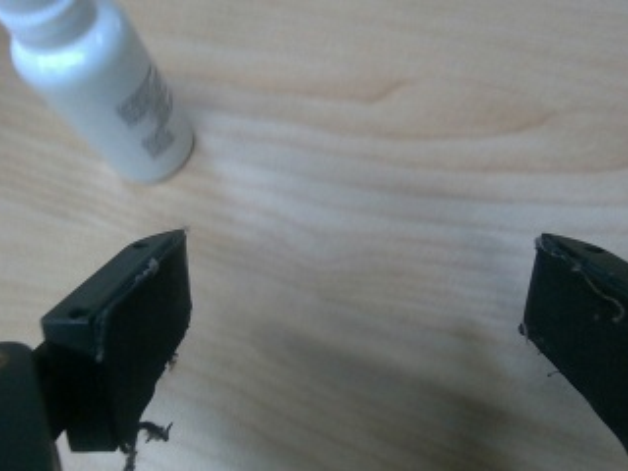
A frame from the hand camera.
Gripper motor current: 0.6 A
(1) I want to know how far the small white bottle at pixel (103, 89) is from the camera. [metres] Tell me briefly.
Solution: The depth is 0.107m.
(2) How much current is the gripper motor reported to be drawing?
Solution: 0.6 A
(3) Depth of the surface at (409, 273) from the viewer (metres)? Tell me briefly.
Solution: About 0.126m from the camera.
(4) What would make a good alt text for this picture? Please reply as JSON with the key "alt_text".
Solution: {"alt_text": "View between two black gripper fingers over a light wood-grain surface, with a white bottle at the upper left"}
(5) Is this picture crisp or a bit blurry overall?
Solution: A bit blurry
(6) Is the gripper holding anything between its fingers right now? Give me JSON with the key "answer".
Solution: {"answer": "no"}
